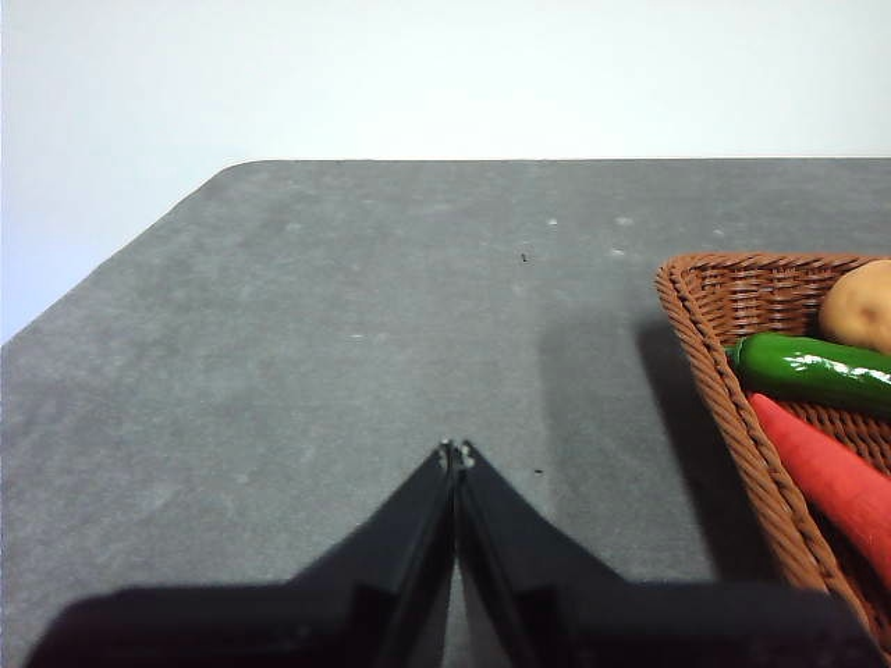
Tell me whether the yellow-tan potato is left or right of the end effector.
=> Right
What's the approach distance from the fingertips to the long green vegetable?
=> 18.3 centimetres
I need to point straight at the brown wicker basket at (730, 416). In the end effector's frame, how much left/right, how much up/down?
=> Right 10.4 centimetres; down 4.3 centimetres
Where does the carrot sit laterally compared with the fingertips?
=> Right 14.5 centimetres
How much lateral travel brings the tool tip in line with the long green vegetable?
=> Right 17.6 centimetres
